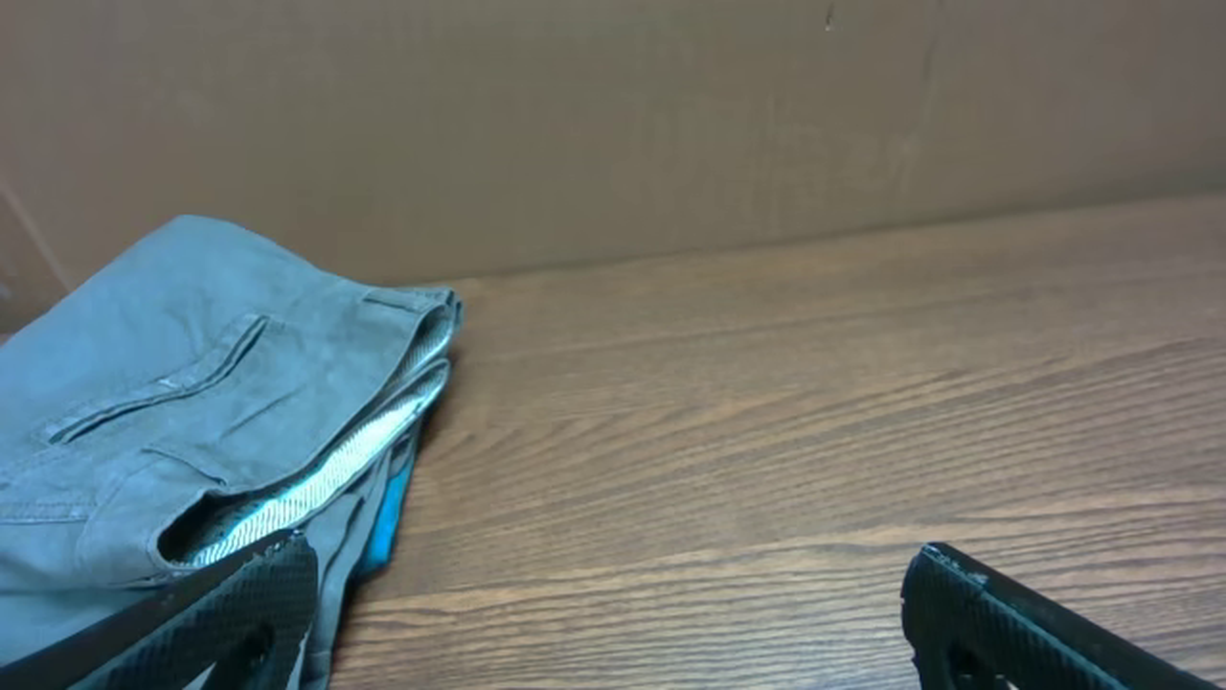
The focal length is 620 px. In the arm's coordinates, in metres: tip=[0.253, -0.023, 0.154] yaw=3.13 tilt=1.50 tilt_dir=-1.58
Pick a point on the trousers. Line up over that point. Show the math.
Trousers: pixel (192, 460)
Where the gripper would land: below the picture
Offset right in the picture ~ -0.193 m
Offset up in the picture ~ 0.145 m
Picture right, in the arm's axes = (cos(yaw), sin(yaw)) = (cos(3.13), sin(3.13)) = (-1.000, 0.012)
Picture up, in the arm's axes = (-sin(yaw), cos(yaw)) = (-0.012, -1.000)
Move = offset right * picture right + offset up * picture up = -0.193 * (-1.000, 0.012) + 0.145 * (-0.012, -1.000) = (0.191, -0.147) m
New position = tip + move = (0.253, -0.023) + (0.191, -0.147) = (0.444, -0.170) m
Distance to move = sqrt(0.191**2 + (-0.147)**2) = 0.241 m
Lined up already (within 0.02 m)? 0.241 >= 0.02, so no
